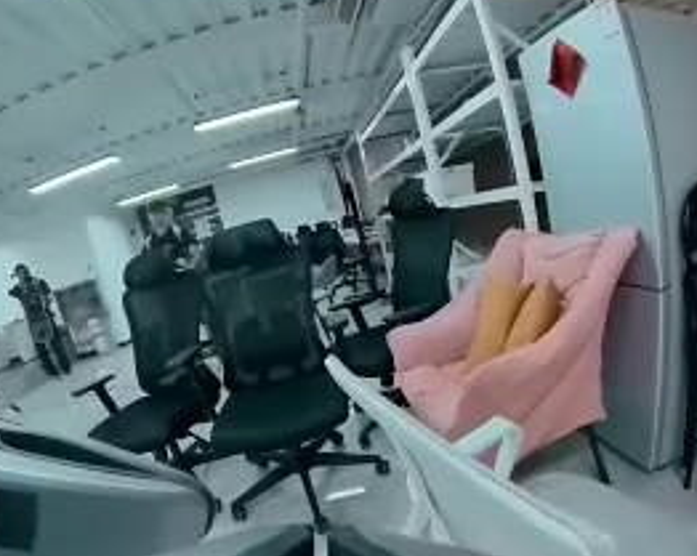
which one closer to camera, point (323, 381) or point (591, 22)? Point (591, 22).
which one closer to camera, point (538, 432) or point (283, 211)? Point (538, 432).
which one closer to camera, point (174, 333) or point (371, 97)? Point (174, 333).
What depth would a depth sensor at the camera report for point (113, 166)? ~453 cm.
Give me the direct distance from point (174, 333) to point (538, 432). ~156 cm.
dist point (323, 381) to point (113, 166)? ~446 cm.
